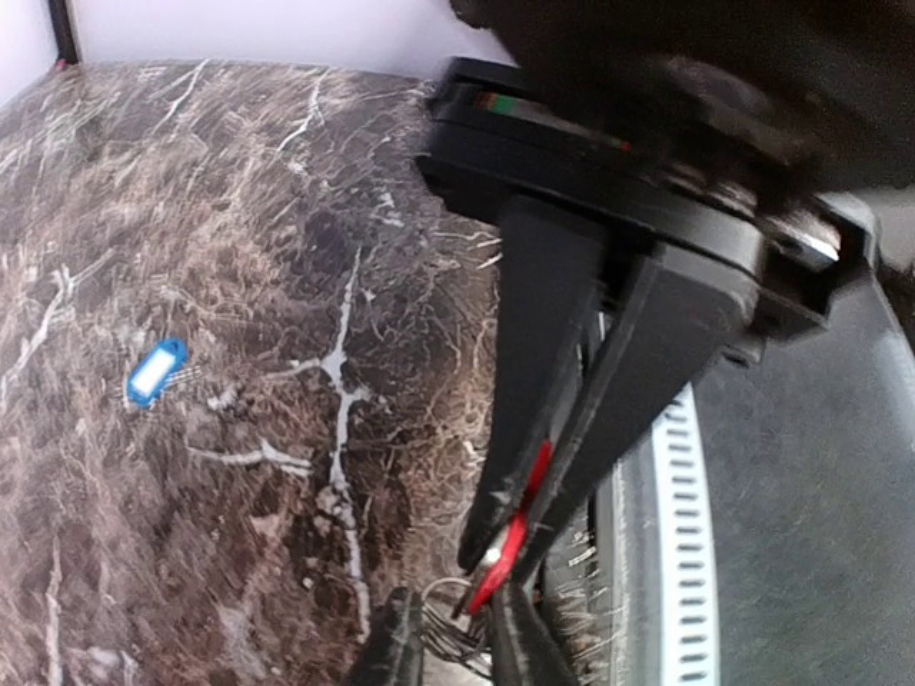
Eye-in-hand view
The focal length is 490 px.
If the only one of the red-headed key at <513, 533> and the blue-headed key at <155, 372> left unmoved is the one nearest the lens, is the blue-headed key at <155, 372> left unmoved?
no
Asked to hand over the right-hand one of the two as seen in the picture, which would you give, the red-headed key at <513, 533> or the blue-headed key at <155, 372>?
the red-headed key
Which vertical edge of the frame is not the closest one to the blue-headed key at <155, 372>, right or left?
right
